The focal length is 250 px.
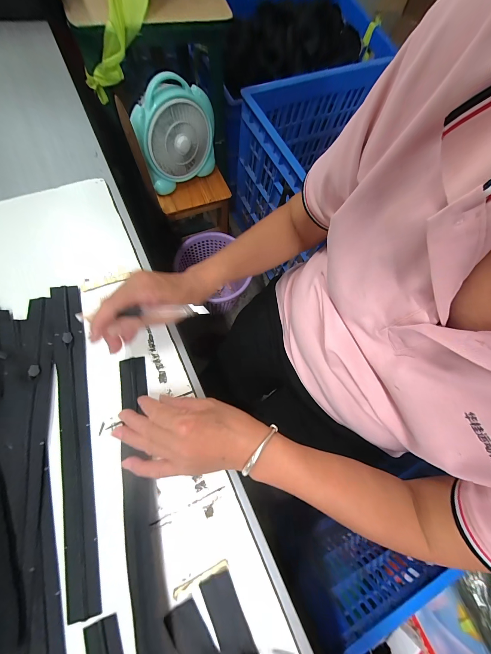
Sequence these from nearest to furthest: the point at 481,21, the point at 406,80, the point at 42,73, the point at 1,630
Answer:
the point at 481,21 < the point at 406,80 < the point at 1,630 < the point at 42,73

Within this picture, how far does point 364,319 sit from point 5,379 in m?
0.405

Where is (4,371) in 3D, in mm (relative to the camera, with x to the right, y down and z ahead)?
(-274, 51, 288)

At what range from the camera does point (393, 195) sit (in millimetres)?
199

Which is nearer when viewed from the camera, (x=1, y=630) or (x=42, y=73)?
(x=1, y=630)

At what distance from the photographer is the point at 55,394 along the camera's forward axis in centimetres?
29.6

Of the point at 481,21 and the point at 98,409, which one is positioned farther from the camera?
the point at 98,409

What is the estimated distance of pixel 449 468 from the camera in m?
0.228

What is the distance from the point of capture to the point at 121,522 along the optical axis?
269 mm

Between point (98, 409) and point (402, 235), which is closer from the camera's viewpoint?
point (402, 235)

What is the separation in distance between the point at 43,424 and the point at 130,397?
94mm

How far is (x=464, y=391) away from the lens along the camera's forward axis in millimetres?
200

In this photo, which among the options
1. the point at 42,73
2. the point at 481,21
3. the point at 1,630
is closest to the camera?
the point at 481,21

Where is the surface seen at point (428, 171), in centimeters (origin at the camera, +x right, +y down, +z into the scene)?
(12.9, -11.0, 17.9)

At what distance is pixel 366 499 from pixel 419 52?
14.93 inches

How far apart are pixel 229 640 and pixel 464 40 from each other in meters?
0.515

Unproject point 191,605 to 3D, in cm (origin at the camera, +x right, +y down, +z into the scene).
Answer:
(-5.5, 28.2, 25.5)

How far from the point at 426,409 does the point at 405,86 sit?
258 millimetres

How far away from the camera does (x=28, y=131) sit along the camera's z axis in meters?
0.420

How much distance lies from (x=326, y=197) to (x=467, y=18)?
0.473ft

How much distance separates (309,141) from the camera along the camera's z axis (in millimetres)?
1018

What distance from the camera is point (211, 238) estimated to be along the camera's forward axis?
942mm

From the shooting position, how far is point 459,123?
0.144 meters
